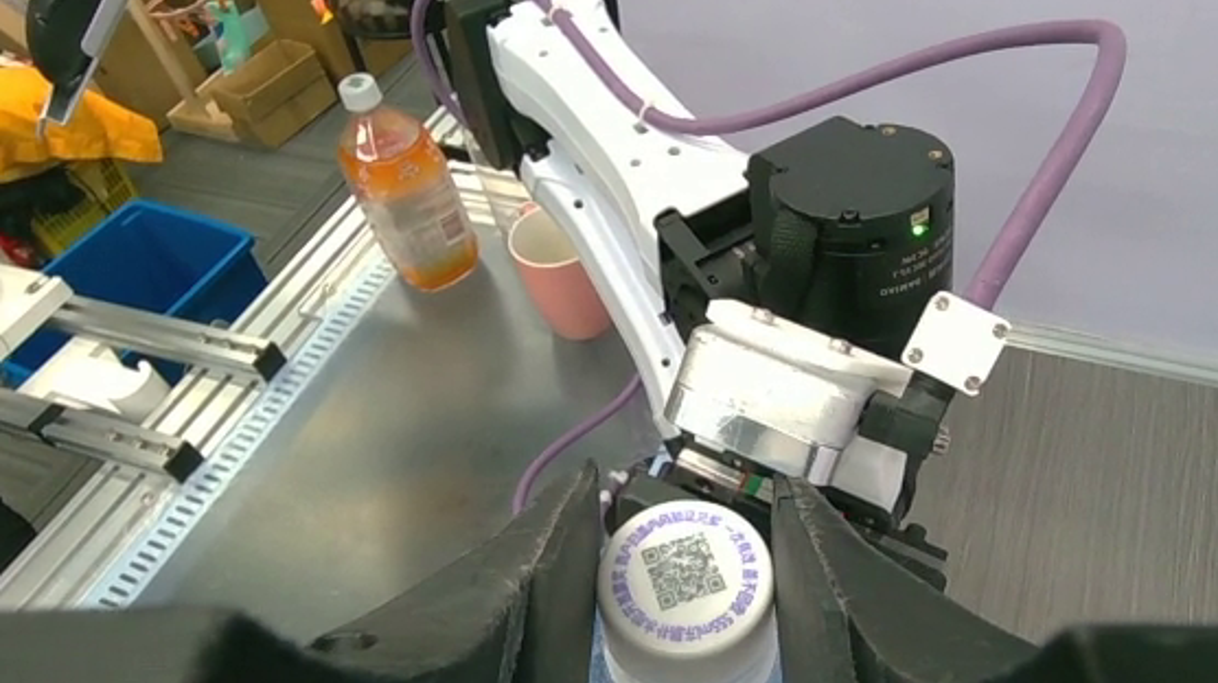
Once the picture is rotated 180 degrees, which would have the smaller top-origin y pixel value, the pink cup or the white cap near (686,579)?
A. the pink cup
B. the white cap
B
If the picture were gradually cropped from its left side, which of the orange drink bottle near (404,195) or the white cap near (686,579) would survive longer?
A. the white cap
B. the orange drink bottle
A
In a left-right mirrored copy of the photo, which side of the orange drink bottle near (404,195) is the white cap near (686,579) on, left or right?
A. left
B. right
A
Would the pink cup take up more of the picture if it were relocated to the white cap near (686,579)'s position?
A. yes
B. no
A
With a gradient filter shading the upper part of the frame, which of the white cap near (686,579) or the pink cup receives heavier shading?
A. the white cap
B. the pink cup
B
